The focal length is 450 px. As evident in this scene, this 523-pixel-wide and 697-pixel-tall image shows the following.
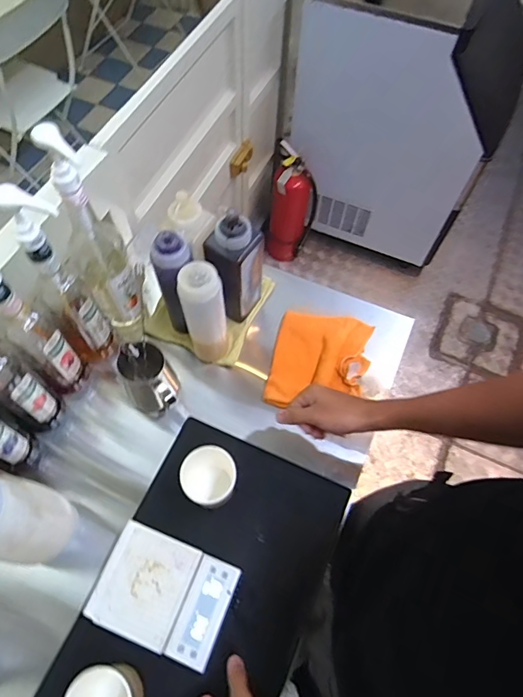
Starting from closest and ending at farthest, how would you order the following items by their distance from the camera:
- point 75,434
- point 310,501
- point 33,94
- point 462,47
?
point 310,501
point 75,434
point 462,47
point 33,94

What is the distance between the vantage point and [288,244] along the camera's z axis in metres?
1.828

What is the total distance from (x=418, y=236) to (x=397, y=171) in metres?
0.278

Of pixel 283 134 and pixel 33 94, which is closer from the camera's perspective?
pixel 283 134

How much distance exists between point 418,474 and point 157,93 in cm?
137.6

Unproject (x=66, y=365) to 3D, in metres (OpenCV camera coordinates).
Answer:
(-0.317, 0.028, 0.720)

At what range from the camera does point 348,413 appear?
23.13 inches

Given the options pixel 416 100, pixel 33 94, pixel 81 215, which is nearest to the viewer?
pixel 81 215

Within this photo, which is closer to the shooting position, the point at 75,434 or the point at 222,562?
the point at 222,562

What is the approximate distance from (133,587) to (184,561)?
77 millimetres

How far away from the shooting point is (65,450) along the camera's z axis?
0.828 meters

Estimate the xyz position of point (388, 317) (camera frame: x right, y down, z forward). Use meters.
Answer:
(0.250, -0.062, 0.888)

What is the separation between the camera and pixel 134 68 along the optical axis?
7.839 ft

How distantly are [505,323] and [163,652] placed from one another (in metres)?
1.655

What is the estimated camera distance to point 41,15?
1492 millimetres

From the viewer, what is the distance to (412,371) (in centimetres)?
168.2

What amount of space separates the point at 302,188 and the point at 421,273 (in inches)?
26.12

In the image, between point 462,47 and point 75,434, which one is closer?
point 75,434

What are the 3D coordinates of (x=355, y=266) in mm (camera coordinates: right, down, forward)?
(398, -346, 1911)

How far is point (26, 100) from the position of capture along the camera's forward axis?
68.85 inches

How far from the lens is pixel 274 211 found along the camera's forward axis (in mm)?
1636

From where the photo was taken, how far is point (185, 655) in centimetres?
59.0

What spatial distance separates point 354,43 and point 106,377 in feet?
3.666
